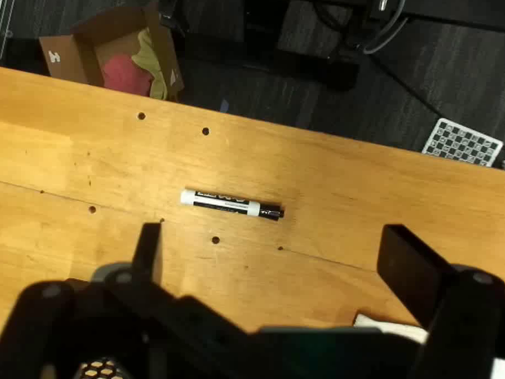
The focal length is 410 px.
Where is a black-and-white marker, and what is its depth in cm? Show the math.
Position in the image: (227, 202)
Opposite edges: (180, 195), (283, 213)
Span in the image = sqrt((283 - 180)**2 + (213 - 195)**2) = 105 px
Actual span ~ 12.0 cm
Depth = focal length * actual span / span in the image = 410 * 12.0 / 105 = 46.9 cm
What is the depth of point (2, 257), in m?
0.535
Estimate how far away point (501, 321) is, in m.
0.098
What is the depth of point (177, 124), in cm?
48.4
